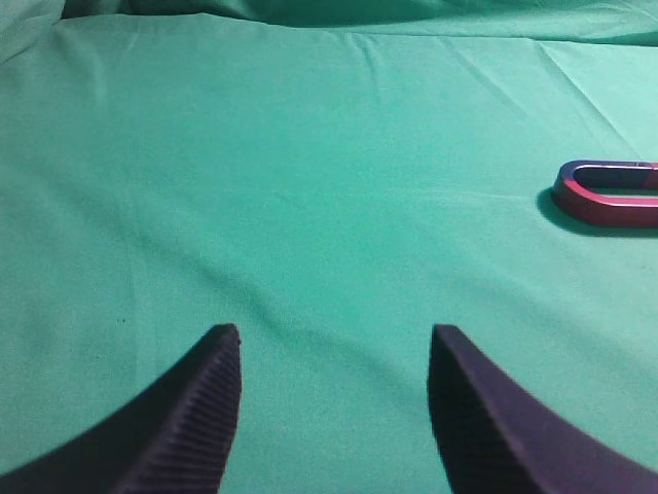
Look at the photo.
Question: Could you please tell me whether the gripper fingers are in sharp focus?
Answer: No, the gripper fingers look blurry.

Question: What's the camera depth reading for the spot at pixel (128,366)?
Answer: About 0.232 m

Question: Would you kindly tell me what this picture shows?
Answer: It shows a mostly bare green cloth seen from behind two dark gripper fingers, with a rounded red and dark blue object cut off at the right edge.

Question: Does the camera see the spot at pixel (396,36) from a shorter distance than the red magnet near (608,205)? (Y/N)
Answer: N

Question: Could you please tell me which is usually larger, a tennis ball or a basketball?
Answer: A basketball

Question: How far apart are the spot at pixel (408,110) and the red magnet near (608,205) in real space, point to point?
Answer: About 0.182 m

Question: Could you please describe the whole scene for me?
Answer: A green cloth covers the surface and fills most of the view, with some folds near the top. A curved, dark red and dark blue object is partly visible at the right edge. Two dark, blurry gripper fingers reach in from the bottom.

